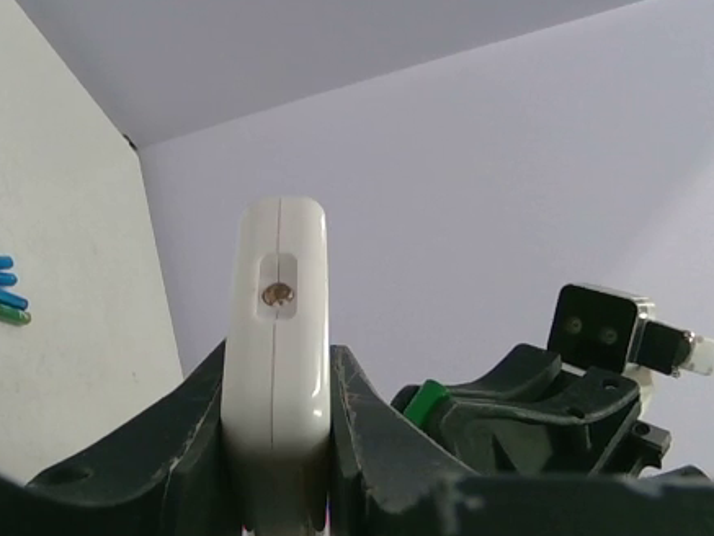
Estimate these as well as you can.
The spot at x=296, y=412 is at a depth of 94 mm.
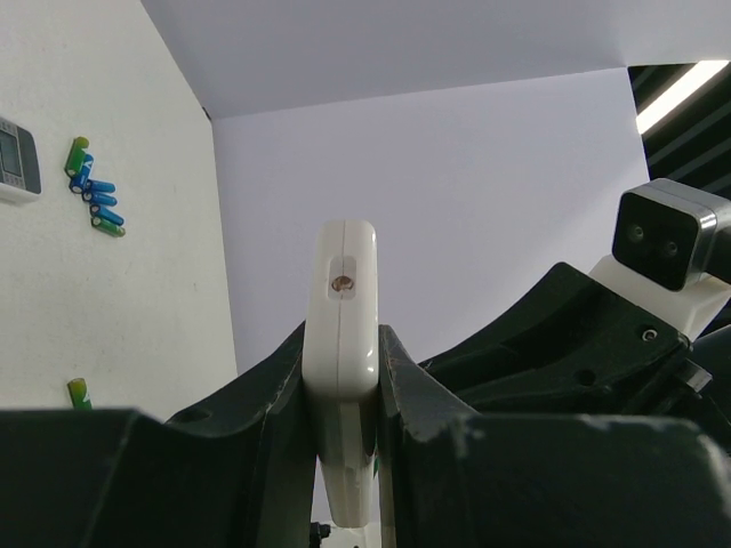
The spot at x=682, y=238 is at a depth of 194 mm.
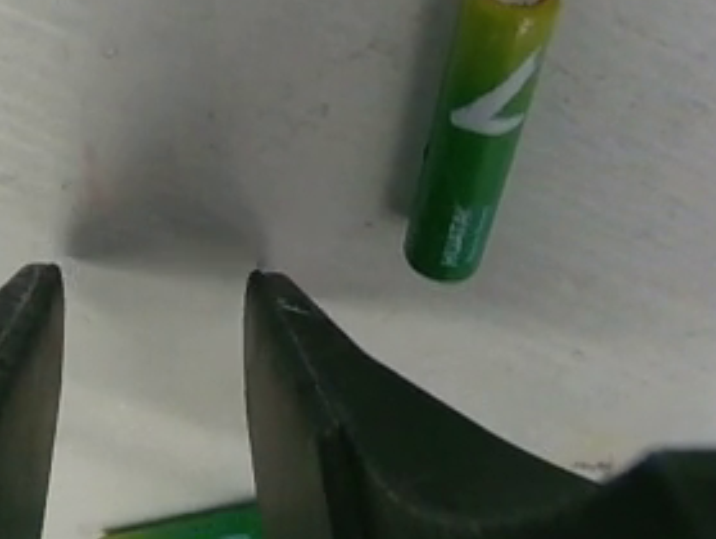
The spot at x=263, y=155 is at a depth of 136 mm.
